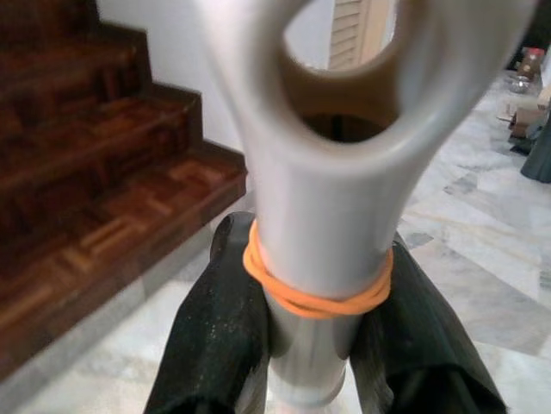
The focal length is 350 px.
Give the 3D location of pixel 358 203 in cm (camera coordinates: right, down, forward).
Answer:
(1.4, 0.0, 6.1)

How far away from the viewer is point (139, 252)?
88.2 cm

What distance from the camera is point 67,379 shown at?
0.802 meters

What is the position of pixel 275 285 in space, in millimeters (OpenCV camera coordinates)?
(0, 14, 61)

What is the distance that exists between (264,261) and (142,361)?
2.970 ft

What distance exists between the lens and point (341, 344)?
71 millimetres

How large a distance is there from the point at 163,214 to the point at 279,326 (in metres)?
0.963

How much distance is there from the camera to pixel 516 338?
90.6 cm

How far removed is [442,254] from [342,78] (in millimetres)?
1218

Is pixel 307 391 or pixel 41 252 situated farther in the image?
pixel 41 252

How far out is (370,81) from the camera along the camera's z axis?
66 mm

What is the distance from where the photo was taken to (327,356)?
7.4 cm

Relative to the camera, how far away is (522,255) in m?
1.156

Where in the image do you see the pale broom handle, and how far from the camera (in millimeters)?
[319,224], 65 millimeters

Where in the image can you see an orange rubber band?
[313, 298]

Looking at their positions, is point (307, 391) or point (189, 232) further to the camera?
point (189, 232)

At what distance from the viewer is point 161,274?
0.977m

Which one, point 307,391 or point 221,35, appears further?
point 307,391

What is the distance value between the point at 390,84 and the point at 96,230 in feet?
3.213
